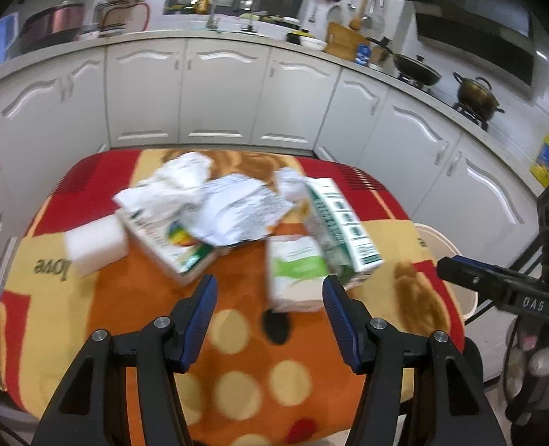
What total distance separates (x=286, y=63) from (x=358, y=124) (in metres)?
0.533

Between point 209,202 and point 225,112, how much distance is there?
3.935ft

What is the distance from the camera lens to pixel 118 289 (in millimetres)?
157

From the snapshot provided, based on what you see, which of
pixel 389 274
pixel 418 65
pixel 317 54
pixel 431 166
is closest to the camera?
pixel 389 274

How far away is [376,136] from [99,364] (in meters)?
1.183

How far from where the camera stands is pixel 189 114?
112.4 centimetres

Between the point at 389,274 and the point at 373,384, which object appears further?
the point at 389,274

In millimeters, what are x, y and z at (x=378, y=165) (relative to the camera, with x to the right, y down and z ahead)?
(507, -282, 994)

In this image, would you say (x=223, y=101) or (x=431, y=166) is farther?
(x=223, y=101)

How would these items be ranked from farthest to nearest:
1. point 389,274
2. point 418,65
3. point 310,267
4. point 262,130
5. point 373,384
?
point 262,130
point 418,65
point 389,274
point 310,267
point 373,384

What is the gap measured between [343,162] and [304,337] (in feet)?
4.050

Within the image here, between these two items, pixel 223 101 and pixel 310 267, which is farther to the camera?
pixel 223 101

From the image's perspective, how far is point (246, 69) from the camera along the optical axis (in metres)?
1.019

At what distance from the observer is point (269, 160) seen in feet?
1.166

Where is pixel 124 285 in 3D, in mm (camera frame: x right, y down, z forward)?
(-132, 55, 162)

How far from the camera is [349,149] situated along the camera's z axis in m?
1.187

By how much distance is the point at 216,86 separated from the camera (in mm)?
1045

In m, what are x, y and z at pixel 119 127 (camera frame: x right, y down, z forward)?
(-0.902, -0.567, 1.004)

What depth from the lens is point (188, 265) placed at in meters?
0.167

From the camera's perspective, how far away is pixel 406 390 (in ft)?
0.470

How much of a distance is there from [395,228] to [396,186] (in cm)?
71.4

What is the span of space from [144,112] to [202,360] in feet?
4.340

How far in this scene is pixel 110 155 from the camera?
0.928 feet
